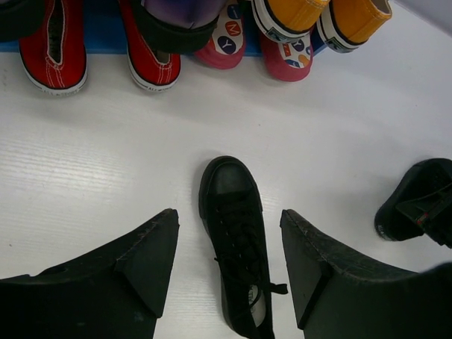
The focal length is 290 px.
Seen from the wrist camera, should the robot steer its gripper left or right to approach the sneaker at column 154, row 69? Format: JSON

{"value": "left"}

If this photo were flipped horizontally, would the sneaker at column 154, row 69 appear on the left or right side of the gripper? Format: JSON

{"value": "right"}

